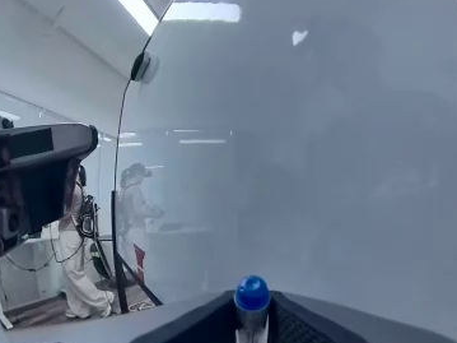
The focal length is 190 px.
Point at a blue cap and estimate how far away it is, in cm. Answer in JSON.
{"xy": [251, 292], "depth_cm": 9.3}
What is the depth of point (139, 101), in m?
0.56
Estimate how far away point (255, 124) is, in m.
0.17
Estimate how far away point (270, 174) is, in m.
0.16
